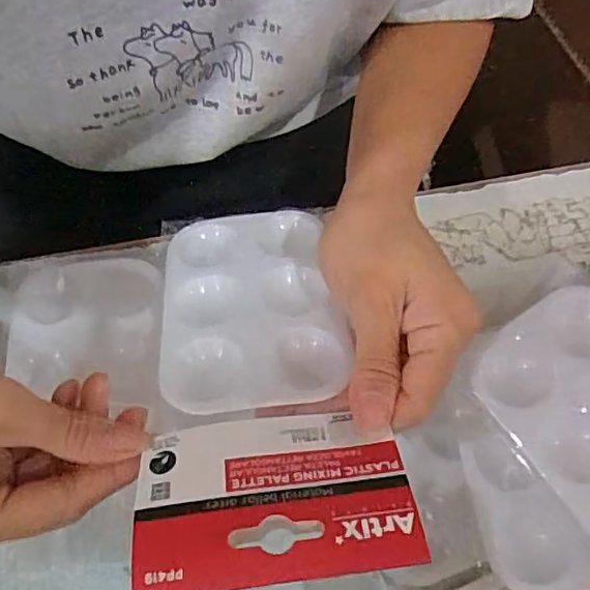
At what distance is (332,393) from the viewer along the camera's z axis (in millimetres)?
243

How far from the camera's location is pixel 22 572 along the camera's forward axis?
28.9 cm

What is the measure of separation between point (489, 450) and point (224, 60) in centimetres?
24.5

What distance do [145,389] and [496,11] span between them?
0.29m

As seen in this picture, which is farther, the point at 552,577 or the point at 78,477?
the point at 552,577

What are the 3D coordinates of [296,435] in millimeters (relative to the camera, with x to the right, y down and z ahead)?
(0, 56, 231)

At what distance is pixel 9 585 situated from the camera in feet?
0.94

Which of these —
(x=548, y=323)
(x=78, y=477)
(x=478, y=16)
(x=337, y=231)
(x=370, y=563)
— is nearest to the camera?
(x=370, y=563)

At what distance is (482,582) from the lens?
0.28m

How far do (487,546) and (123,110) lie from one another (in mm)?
288

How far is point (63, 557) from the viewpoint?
29.4cm

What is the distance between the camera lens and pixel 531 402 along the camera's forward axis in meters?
0.28

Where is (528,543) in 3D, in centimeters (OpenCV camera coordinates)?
(10.7, 11.5, 27.3)

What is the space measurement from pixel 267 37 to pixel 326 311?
0.14 metres

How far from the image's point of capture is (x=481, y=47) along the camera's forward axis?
345mm

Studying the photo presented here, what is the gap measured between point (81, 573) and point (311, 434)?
0.16m

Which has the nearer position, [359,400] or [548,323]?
[359,400]

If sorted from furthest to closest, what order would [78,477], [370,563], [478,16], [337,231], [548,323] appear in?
[478,16] → [548,323] → [337,231] → [78,477] → [370,563]

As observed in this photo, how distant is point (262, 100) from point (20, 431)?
0.692ft

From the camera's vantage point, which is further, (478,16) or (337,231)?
(478,16)

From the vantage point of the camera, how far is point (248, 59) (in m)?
0.31

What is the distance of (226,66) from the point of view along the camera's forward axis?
1.041 feet

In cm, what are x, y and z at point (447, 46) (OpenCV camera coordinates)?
(8.3, -13.5, 31.6)
